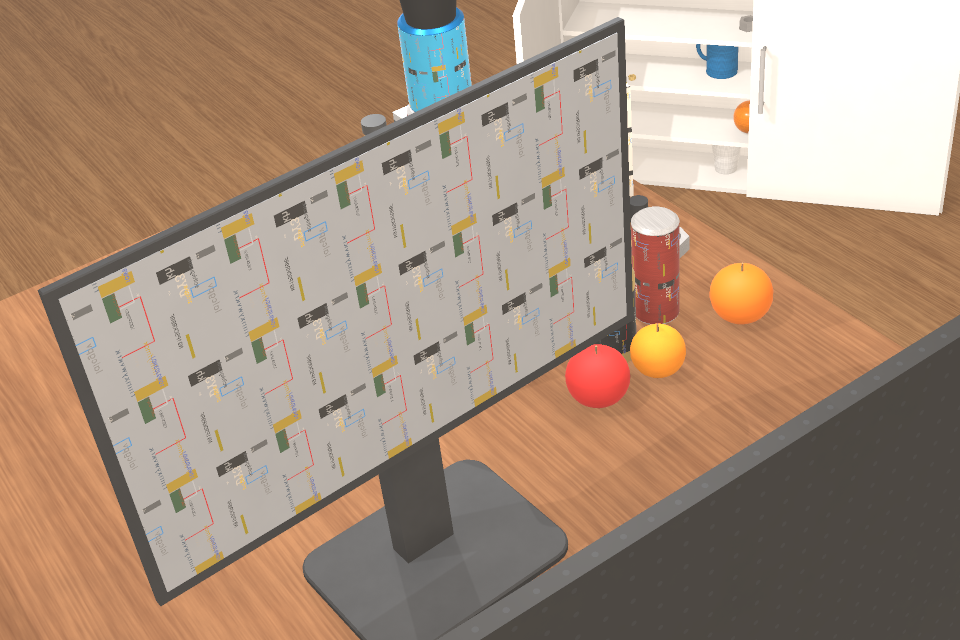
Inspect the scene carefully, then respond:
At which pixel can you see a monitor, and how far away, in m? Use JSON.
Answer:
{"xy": [365, 343], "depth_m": 1.099}

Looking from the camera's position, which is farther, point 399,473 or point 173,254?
point 399,473

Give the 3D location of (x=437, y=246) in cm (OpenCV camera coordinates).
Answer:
(-3.5, -6.0, 109.9)

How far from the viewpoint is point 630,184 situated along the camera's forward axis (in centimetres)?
173.5

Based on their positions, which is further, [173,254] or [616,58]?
[616,58]

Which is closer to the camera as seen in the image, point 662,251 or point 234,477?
point 234,477

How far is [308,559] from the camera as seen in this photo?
1.303 meters

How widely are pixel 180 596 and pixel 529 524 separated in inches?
13.53

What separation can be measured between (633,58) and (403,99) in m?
0.776

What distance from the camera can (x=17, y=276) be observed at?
3.275m

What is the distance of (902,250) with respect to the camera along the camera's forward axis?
3.025 meters

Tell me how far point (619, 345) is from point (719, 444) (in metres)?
0.165

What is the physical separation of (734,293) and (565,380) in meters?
0.211

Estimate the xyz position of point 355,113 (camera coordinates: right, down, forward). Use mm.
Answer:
(-346, -574, 3735)

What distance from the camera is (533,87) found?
1.084m

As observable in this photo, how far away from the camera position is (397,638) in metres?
1.219

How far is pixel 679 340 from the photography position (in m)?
1.447

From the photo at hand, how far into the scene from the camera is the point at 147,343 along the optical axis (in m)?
0.961
